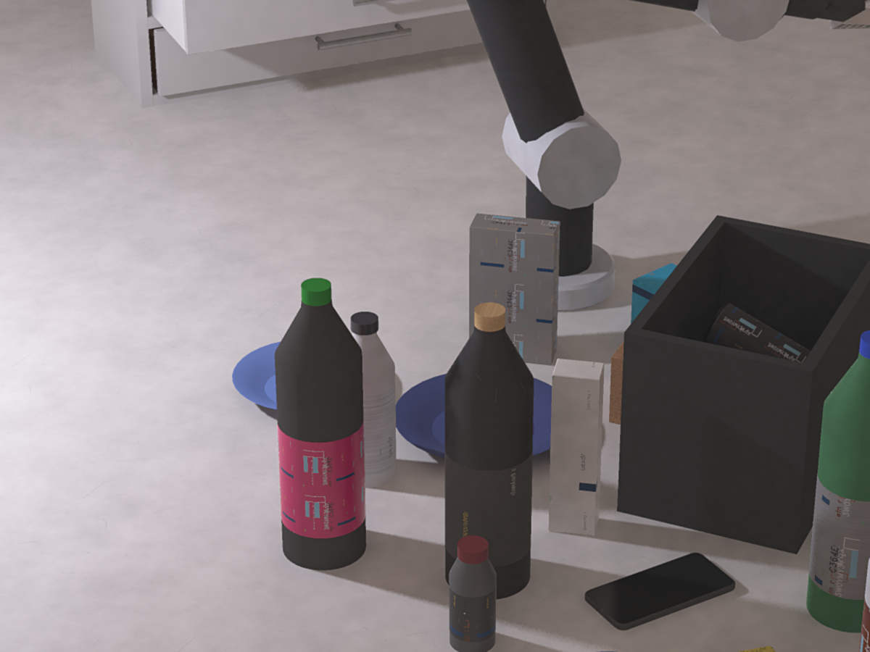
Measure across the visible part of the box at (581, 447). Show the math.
Actual size ≈ 5.3 cm
Edges: (550, 446), (601, 448)
Apparent size = √((601 − 550)² + (448 − 446)²) = 51 px
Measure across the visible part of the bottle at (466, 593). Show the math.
Actual size ≈ 4.4 cm
Edges: (449, 593), (495, 593)
Apparent size = 495 − 449 = 46 px
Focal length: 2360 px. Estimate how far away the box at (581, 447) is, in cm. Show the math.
Distance = focal length × actual size ÷ apparent size = 2360 × 5.3 ÷ 51 = 245.3 cm
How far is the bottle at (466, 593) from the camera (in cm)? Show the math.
Distance = focal length × actual size ÷ apparent size = 2360 × 4.4 ÷ 46 = 225.7 cm
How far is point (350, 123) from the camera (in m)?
3.436
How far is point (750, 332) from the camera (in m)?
2.535
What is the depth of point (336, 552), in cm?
243.2
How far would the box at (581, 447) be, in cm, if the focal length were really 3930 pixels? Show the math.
Distance = focal length × actual size ÷ apparent size = 3930 × 5.3 ÷ 51 = 408.4 cm
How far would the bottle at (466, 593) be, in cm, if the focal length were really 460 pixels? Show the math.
Distance = focal length × actual size ÷ apparent size = 460 × 4.4 ÷ 46 = 44.0 cm
